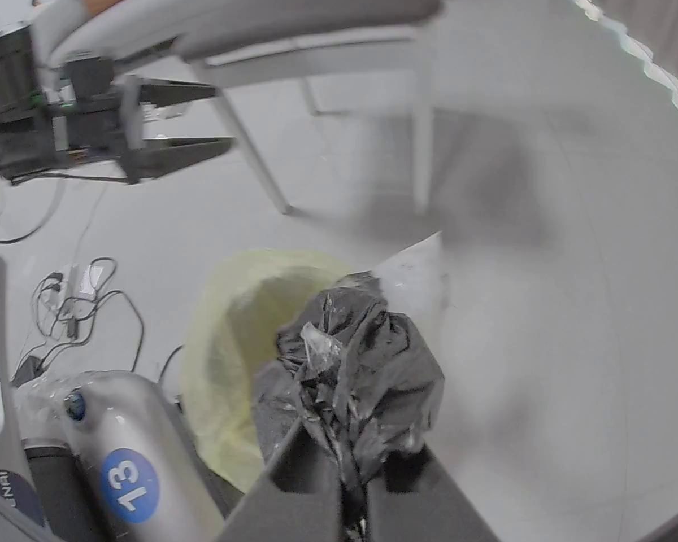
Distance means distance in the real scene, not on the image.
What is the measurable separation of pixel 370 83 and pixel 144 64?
5.608 feet

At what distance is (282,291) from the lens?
0.380m

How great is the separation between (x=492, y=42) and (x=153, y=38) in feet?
6.029

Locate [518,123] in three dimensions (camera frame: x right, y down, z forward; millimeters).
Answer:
(506, -400, 667)

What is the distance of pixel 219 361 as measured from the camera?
0.340m

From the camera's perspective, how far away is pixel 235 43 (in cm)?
29.0

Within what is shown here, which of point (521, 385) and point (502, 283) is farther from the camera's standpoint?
point (502, 283)

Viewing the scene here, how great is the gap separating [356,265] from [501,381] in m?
0.361

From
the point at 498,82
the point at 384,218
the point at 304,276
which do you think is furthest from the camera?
the point at 498,82

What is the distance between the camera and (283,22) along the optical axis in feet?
0.876

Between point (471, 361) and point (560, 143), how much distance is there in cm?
62.3

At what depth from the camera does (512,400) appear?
0.455 metres

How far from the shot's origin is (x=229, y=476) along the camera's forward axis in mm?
252

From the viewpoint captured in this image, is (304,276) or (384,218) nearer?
(304,276)

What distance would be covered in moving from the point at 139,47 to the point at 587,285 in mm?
2385

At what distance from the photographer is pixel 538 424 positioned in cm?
42.7

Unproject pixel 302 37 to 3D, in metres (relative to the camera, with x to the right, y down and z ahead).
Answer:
(-0.046, -0.273, 0.279)

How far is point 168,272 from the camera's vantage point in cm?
71.5

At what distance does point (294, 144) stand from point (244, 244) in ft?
1.103

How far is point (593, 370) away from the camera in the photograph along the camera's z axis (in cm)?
43.0

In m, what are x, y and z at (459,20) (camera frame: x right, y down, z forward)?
(0.534, -1.089, 0.942)

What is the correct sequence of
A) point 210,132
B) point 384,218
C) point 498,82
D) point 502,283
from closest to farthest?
1. point 502,283
2. point 384,218
3. point 498,82
4. point 210,132

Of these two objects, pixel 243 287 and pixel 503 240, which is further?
pixel 503 240
